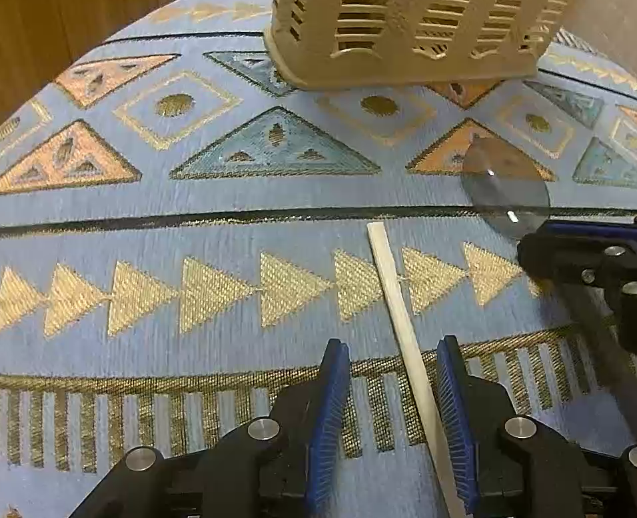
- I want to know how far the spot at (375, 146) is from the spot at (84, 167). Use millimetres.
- About 135 millimeters apart.
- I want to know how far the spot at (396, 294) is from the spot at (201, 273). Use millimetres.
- About 71 millimeters apart.
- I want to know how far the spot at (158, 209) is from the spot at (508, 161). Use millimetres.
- About 169 millimeters apart.
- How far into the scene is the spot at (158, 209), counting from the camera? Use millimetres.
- 153 millimeters, roughly.
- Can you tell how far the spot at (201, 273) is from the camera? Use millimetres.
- The depth is 143 millimeters.
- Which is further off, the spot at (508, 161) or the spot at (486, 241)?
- the spot at (508, 161)
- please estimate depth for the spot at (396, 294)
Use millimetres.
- Roughly 147 millimeters from the viewpoint.
